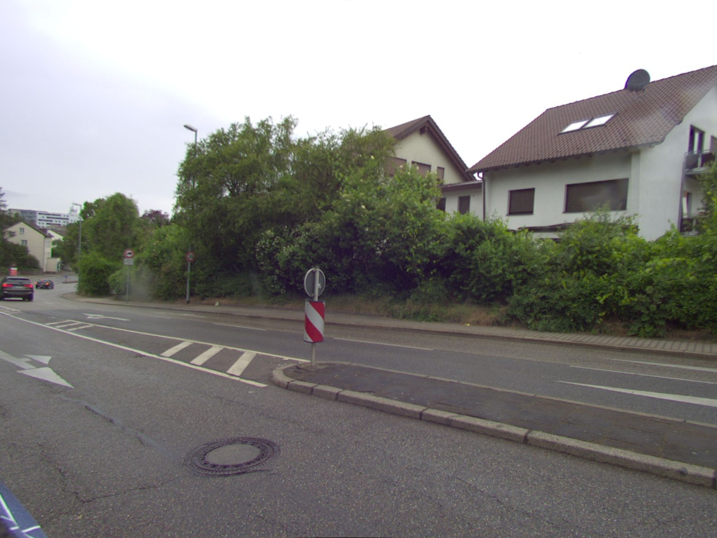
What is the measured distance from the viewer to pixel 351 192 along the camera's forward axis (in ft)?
56.3

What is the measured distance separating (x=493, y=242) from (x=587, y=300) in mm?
3823

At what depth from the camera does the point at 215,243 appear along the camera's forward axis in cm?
2385

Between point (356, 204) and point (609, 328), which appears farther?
point (356, 204)

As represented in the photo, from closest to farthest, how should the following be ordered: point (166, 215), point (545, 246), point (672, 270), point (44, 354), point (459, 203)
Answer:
point (44, 354) → point (672, 270) → point (545, 246) → point (459, 203) → point (166, 215)

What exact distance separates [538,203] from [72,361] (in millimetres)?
21783

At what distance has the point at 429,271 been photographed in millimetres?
17815

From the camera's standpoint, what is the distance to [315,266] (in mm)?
19477

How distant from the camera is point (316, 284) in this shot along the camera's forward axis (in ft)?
64.4

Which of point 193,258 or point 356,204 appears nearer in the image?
point 356,204

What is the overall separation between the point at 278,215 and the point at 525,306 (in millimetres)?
12957

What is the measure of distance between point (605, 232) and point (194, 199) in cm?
1927

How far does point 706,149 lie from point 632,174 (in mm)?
6481

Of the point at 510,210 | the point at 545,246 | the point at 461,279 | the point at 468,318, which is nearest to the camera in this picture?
the point at 545,246

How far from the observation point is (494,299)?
51.9 ft

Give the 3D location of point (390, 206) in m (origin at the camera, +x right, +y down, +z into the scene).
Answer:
(1.30, -2.51, 18.37)

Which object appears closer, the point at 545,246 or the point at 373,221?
the point at 545,246

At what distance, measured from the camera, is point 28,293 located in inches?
1236

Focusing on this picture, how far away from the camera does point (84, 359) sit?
8.23 metres

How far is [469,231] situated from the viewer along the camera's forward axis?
15799 millimetres

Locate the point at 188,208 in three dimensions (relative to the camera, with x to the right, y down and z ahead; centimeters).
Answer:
(-912, -317, 2372)

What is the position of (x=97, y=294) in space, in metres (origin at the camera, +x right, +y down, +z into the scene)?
(-25.79, 2.42, 43.54)

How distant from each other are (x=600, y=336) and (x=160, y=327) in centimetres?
1296
